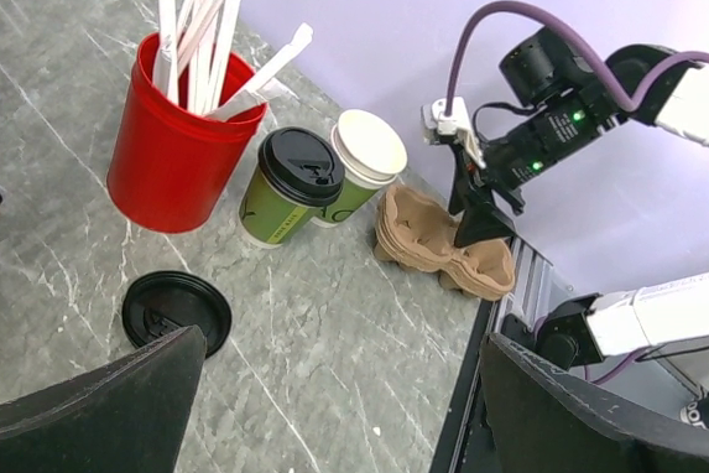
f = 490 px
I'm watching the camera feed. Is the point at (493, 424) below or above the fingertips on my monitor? Below.
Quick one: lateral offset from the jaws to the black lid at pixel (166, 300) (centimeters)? Left by 16.8cm.
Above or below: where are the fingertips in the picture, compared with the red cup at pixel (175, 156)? Below.
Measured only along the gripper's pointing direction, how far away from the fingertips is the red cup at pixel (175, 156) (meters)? Around 0.253m.
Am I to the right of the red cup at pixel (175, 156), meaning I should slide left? Yes.
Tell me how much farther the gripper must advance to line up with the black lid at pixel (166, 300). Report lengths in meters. Around 0.180m.
